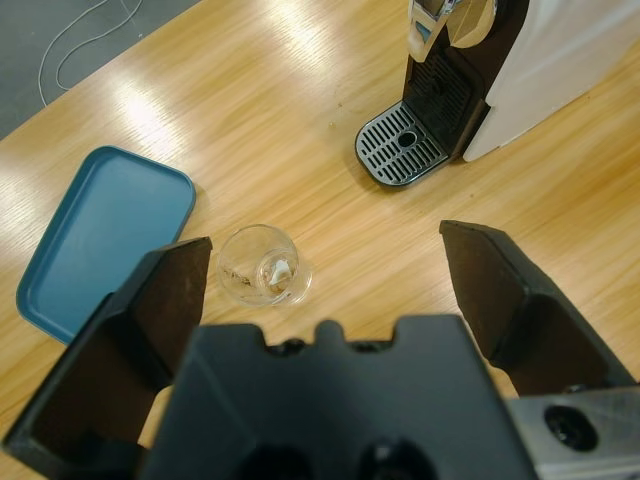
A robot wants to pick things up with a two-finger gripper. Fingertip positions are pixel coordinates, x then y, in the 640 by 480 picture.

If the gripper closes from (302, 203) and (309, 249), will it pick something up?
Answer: No

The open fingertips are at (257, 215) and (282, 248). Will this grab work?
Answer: No

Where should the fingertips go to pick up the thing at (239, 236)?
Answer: [[257, 217], [257, 245]]

